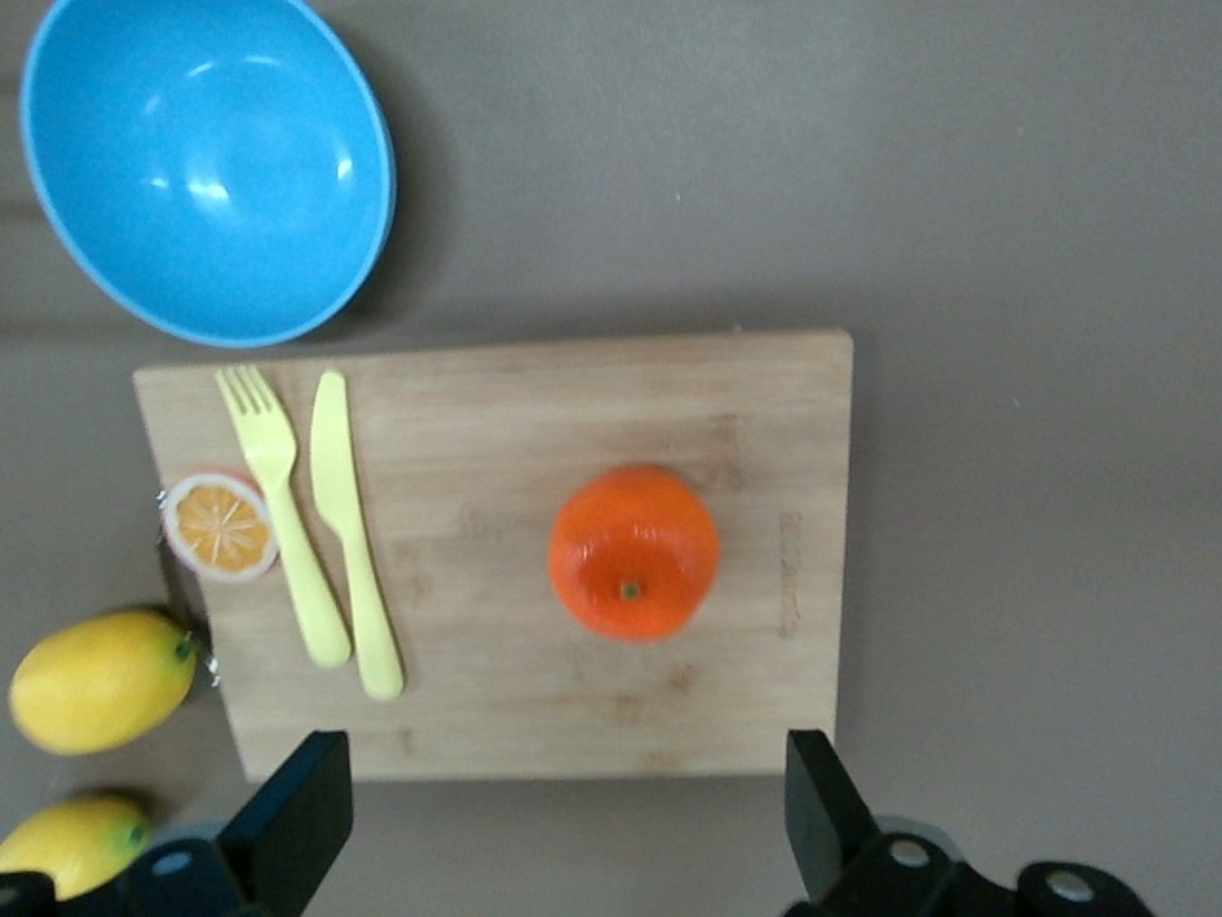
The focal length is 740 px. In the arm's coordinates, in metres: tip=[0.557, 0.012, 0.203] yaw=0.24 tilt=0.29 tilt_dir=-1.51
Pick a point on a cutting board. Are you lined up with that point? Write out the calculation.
Cutting board: at (478, 440)
Spot straight below the gripper: (615, 448)
Gap right in the image: about -0.064 m
Gap up in the image: about 0.005 m
Image right, in the arm's axes = (cos(yaw), sin(yaw)) = (cos(0.24), sin(0.24)) = (0.971, 0.238)
Image up, in the arm's axes = (-sin(yaw), cos(yaw)) = (-0.238, 0.971)
Move = gap right * image right + gap up * image up = -0.064 * (0.971, 0.238) + 0.005 * (-0.238, 0.971) = (-0.063, -0.010) m
Target = tip + move = (0.557, 0.012) + (-0.063, -0.010) = (0.494, 0.002) m
Distance to move = sqrt((-0.063)^2 + (-0.010)^2) = 0.064 m
Lined up (within 0.02 m)? 0.064 >= 0.02, so no
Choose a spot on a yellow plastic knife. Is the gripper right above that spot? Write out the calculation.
Yellow plastic knife: at (333, 469)
Spot straight below the gripper: (615, 448)
Gap right in the image: about -0.132 m
Gap up in the image: about -0.007 m
Image right, in the arm's axes = (cos(yaw), sin(yaw)) = (cos(0.24), sin(0.24)) = (0.971, 0.238)
Image up, in the arm's axes = (-sin(yaw), cos(yaw)) = (-0.238, 0.971)
Move = gap right * image right + gap up * image up = -0.132 * (0.971, 0.238) + (-0.007) * (-0.238, 0.971) = (-0.127, -0.038) m
Target = tip + move = (0.557, 0.012) + (-0.127, -0.038) = (0.430, -0.026) m
Distance to move = sqrt((-0.127)^2 + (-0.038)^2) = 0.133 m
Lined up (within 0.02 m)? 0.133 >= 0.02, so no
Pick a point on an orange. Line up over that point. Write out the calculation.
Orange: at (634, 549)
Spot straight below the gripper: (615, 448)
Gap right in the image: about 0.011 m
Gap up in the image: about -0.024 m
Image right, in the arm's axes = (cos(yaw), sin(yaw)) = (cos(0.24), sin(0.24)) = (0.971, 0.238)
Image up, in the arm's axes = (-sin(yaw), cos(yaw)) = (-0.238, 0.971)
Move = gap right * image right + gap up * image up = 0.011 * (0.971, 0.238) + (-0.024) * (-0.238, 0.971) = (0.016, -0.021) m
Target = tip + move = (0.557, 0.012) + (0.016, -0.021) = (0.573, -0.009) m
Distance to move = sqrt(0.016^2 + (-0.021)^2) = 0.026 m
Lined up before the move (within 0.02 m)? 0.026 >= 0.02, so no
